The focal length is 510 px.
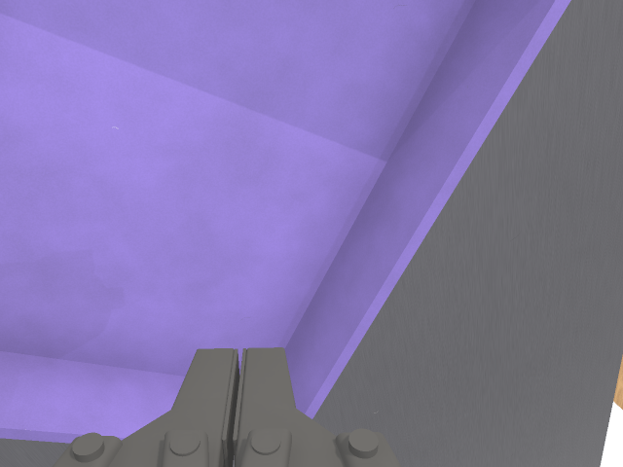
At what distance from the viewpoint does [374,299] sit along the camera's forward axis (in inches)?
10.15

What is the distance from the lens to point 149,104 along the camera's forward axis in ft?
0.74

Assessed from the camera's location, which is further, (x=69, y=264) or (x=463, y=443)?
(x=463, y=443)

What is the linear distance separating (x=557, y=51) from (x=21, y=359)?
33.4 centimetres

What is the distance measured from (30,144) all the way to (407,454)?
0.38 metres

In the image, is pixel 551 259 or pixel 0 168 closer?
pixel 0 168

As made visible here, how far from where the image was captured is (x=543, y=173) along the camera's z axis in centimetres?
32.1

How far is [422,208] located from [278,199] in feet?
0.25

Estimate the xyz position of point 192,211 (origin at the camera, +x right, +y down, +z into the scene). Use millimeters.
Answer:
(-62, -11, 258)

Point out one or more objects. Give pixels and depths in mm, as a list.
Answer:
- bin [155, 192]: 247 mm

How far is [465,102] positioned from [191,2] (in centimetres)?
12.9

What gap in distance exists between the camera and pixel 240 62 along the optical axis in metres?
0.23

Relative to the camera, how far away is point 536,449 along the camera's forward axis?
0.49 metres

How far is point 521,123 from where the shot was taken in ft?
0.97

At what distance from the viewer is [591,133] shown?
317 mm

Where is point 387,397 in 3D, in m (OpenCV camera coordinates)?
(0.057, 0.124, 0.387)

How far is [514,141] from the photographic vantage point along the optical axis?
302 mm
